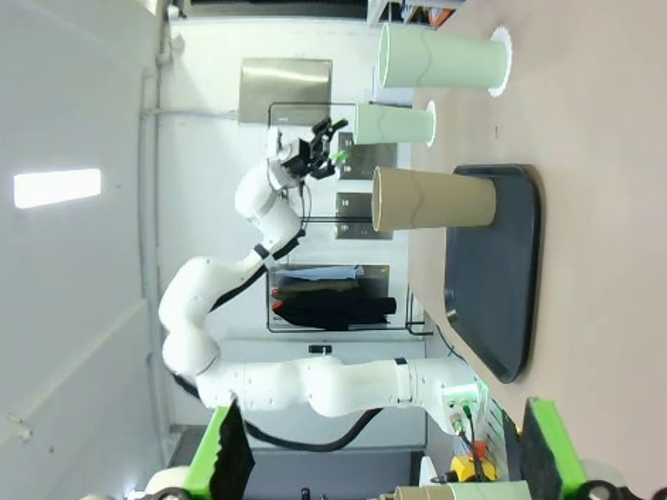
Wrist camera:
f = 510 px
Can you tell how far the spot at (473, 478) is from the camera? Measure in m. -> 0.982 metres
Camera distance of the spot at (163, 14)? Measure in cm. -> 412.5 centimetres
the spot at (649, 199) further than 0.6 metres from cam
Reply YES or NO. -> NO
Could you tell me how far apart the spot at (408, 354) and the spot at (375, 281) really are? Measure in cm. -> 73.6 centimetres
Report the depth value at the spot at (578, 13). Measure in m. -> 0.418 metres
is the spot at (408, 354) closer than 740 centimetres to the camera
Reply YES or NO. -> YES
